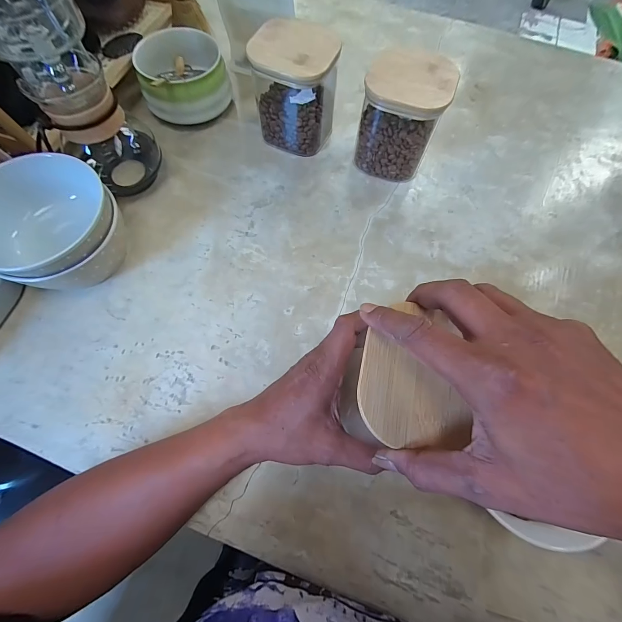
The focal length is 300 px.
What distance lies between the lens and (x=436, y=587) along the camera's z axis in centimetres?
27.0

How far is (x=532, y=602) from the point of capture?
0.878ft

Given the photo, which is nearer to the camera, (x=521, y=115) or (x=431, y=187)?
(x=431, y=187)

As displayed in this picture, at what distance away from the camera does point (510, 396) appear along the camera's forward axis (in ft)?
0.45

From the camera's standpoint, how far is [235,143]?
0.45 metres

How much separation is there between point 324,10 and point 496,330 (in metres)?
0.74

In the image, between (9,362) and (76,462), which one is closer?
(76,462)

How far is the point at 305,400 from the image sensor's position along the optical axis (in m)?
0.23

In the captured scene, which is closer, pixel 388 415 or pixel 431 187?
pixel 388 415

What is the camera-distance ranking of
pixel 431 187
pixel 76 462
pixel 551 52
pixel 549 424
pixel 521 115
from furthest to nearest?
pixel 551 52, pixel 521 115, pixel 431 187, pixel 76 462, pixel 549 424

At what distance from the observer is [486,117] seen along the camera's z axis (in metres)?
0.49

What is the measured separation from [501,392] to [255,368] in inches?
9.69

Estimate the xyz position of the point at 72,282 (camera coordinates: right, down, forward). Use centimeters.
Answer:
(-26.0, -3.1, 32.9)

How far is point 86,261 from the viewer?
309mm

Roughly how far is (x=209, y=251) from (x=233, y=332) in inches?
4.53

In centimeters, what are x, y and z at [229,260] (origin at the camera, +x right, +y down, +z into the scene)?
(-10.2, -6.3, 38.1)

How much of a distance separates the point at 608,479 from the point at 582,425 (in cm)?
2.1

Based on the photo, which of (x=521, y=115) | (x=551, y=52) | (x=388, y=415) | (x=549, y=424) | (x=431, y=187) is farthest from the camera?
(x=551, y=52)

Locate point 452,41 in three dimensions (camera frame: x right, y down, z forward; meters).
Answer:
(0.257, -0.490, 0.552)

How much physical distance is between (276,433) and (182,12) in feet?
1.96

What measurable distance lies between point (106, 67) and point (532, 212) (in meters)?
0.64

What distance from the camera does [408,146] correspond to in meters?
0.38

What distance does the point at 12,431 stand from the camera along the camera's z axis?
0.30m
